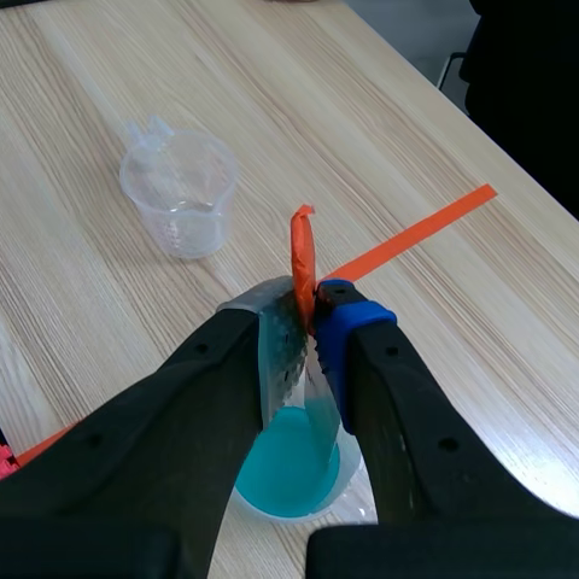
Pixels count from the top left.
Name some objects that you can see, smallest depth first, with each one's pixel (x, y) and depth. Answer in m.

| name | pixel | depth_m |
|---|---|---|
| clear plastic measuring cup | [181, 183] | 0.470 |
| orange tape strip | [411, 235] | 0.512 |

